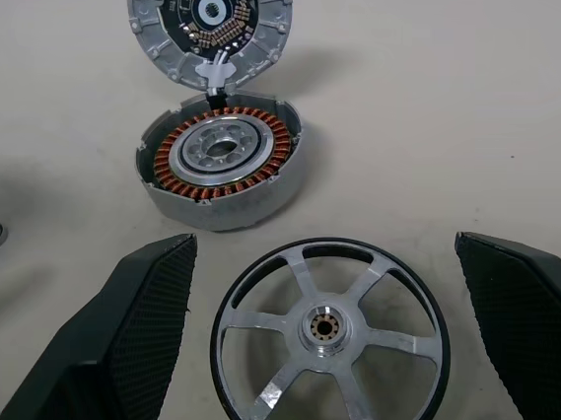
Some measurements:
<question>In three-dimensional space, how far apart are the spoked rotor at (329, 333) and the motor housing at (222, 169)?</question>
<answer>Straight line: 3.9 inches.</answer>
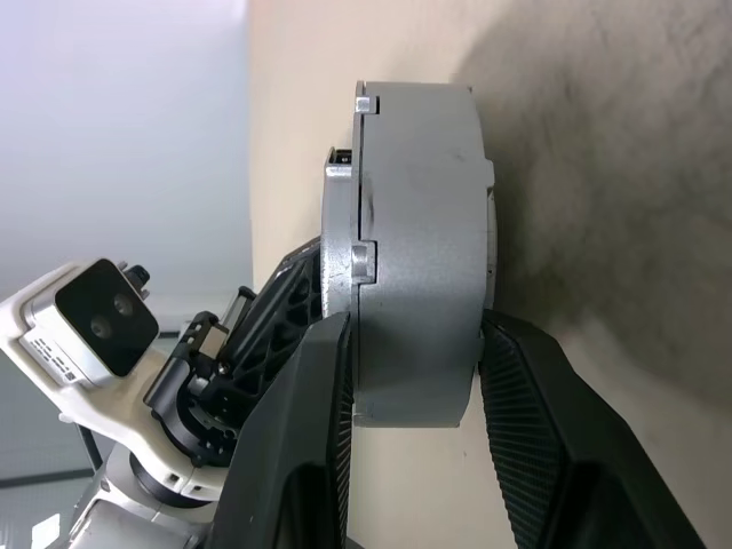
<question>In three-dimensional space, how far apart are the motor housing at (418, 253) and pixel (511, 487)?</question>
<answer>Straight line: 1.7 inches.</answer>
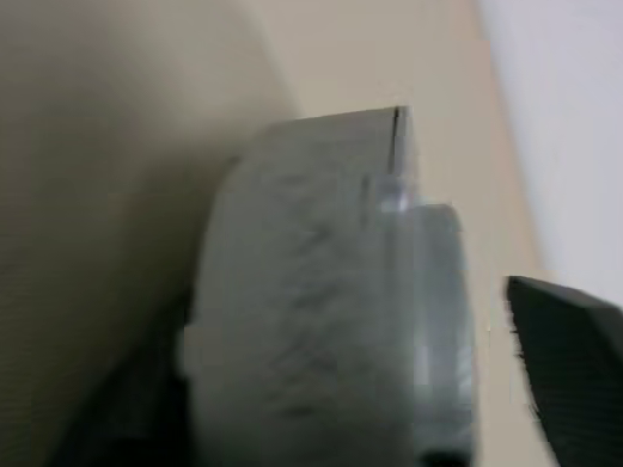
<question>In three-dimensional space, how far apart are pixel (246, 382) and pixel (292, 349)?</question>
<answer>Straight line: 0.3 inches.</answer>
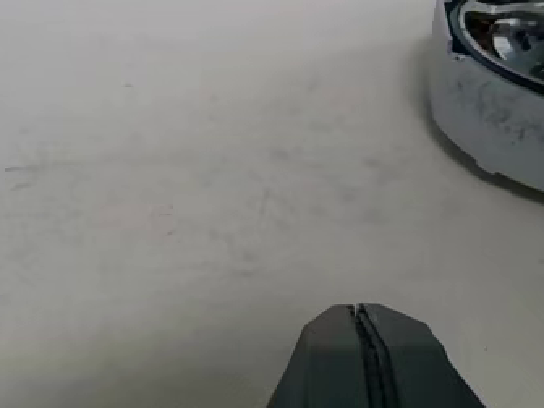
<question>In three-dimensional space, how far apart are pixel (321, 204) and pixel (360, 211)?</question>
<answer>Straight line: 0.4 inches.</answer>
